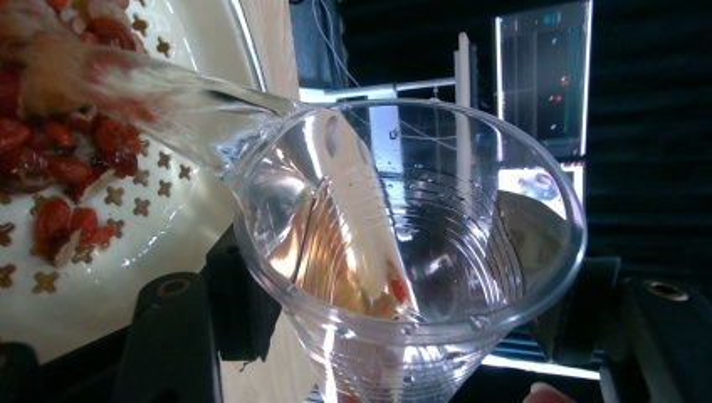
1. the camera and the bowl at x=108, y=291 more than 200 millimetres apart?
no
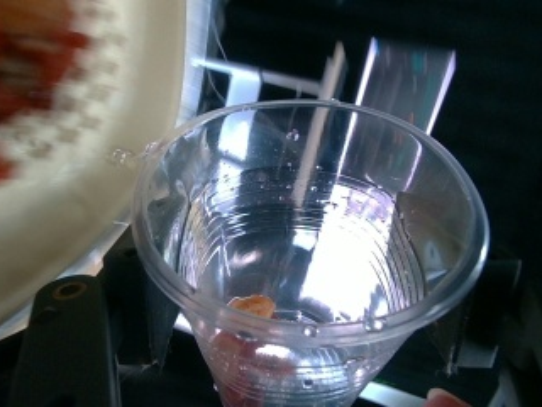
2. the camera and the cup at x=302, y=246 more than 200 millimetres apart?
no
